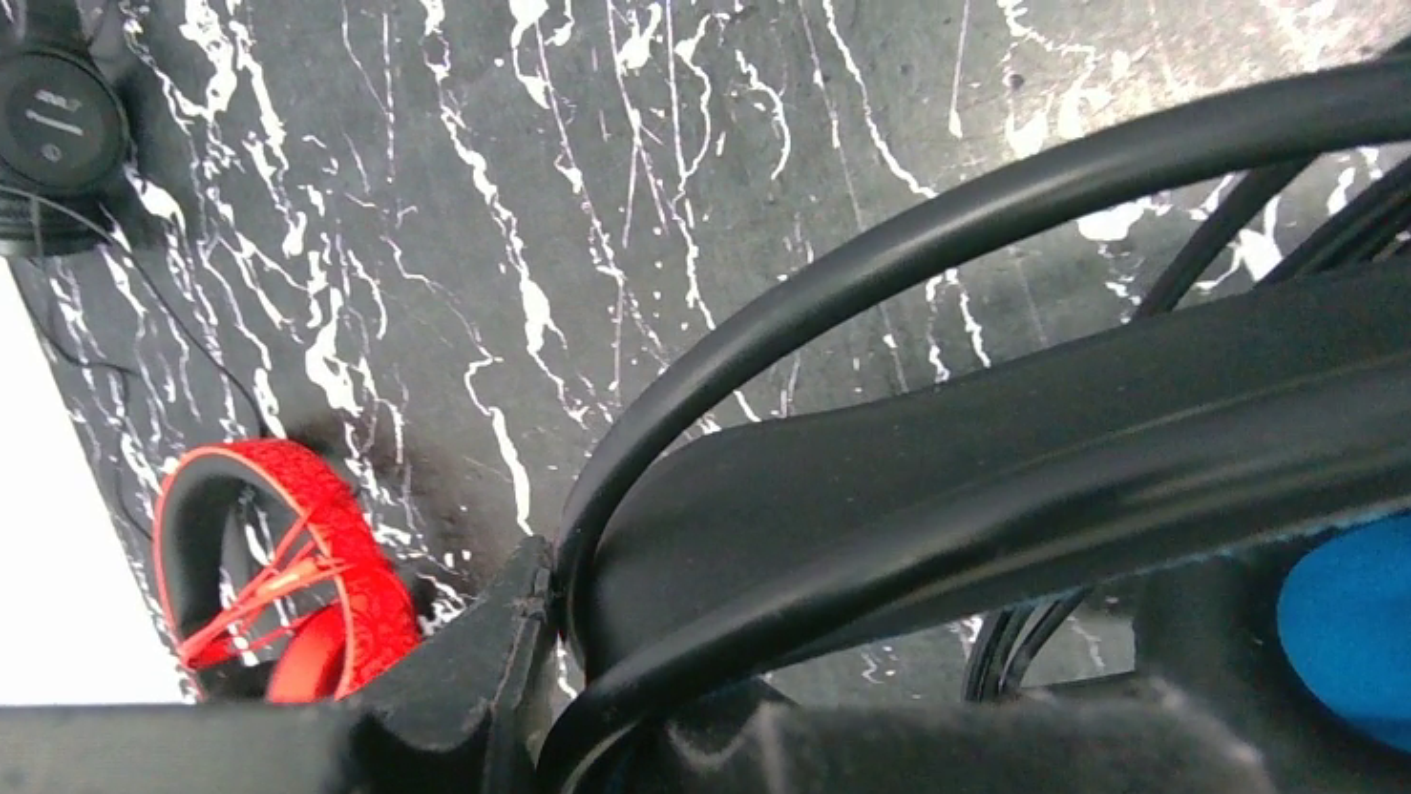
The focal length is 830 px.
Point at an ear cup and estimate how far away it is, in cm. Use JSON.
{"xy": [314, 667], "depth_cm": 34.7}
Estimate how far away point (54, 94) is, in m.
0.387
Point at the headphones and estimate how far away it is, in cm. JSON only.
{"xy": [27, 115], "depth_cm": 38.2}
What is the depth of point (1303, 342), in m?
0.065
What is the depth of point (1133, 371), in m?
0.072
